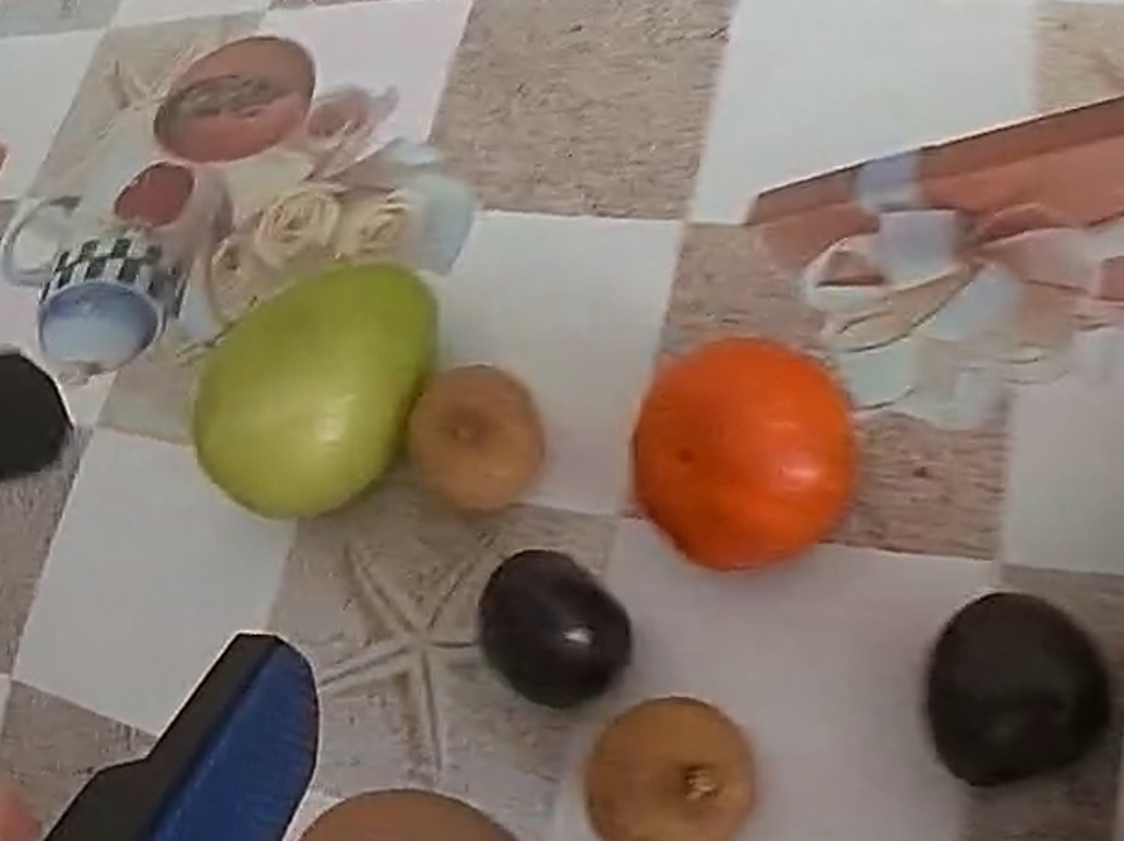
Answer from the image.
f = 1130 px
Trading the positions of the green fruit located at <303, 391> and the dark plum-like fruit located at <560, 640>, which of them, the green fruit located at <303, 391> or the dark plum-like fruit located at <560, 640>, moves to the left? the dark plum-like fruit
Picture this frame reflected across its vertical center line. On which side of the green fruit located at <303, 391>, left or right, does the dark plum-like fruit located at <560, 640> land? left
